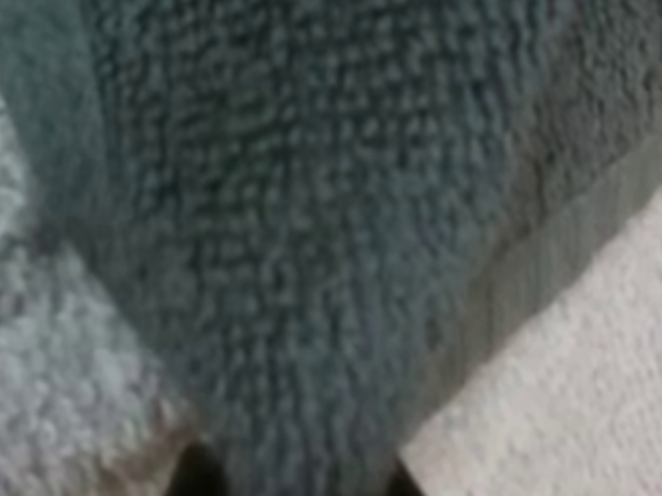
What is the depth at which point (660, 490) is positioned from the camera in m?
0.21

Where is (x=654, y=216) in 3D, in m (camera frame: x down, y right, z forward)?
(-0.004, 0.043, 0.170)

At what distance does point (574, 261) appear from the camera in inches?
6.23

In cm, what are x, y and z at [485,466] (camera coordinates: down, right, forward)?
(2.9, 2.1, 16.9)

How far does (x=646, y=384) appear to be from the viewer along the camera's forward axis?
194 mm

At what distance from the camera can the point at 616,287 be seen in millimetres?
169

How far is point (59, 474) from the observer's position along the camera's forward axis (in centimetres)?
11.1

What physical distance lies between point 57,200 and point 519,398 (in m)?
0.08

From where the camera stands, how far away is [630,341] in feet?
0.59

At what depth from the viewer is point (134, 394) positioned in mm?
112

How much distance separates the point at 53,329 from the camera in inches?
4.19

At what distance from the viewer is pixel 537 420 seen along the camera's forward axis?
0.566 ft

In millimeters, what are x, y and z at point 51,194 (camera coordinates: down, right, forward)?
(-4, -23, 98)
